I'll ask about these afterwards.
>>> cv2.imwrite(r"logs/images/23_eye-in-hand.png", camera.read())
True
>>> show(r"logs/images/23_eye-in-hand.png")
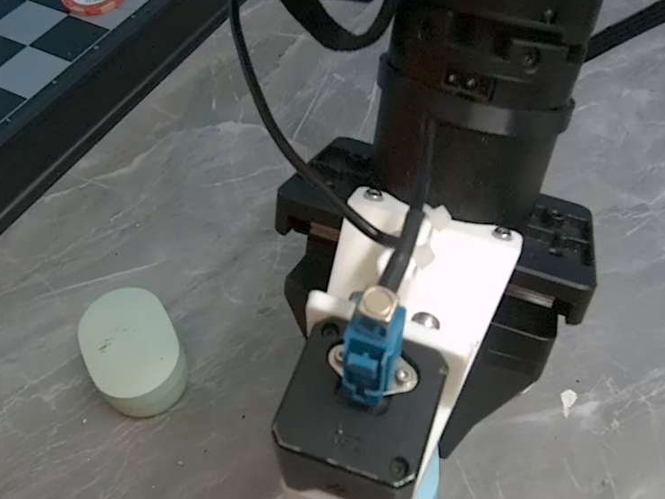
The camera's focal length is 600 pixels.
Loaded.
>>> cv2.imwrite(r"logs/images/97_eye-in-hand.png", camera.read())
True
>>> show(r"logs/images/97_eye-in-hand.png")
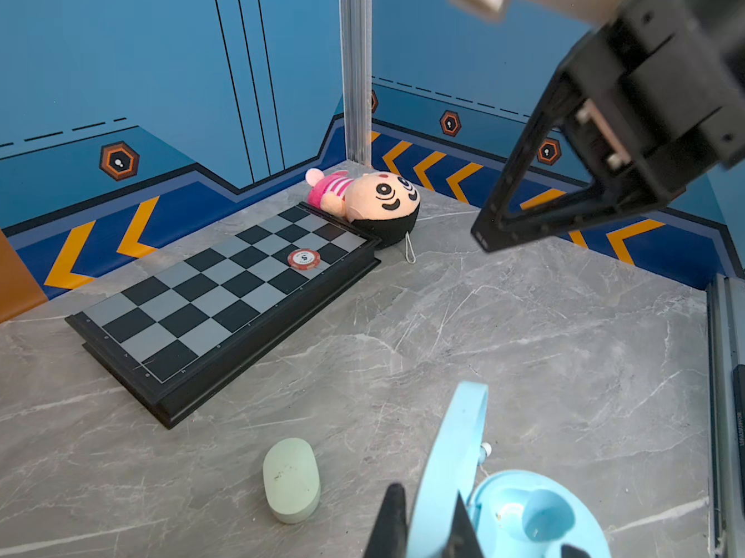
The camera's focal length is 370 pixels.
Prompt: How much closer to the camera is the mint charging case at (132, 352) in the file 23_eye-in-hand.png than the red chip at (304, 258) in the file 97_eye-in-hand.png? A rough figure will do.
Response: 21cm

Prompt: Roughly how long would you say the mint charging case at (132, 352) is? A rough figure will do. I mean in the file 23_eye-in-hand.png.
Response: 6cm

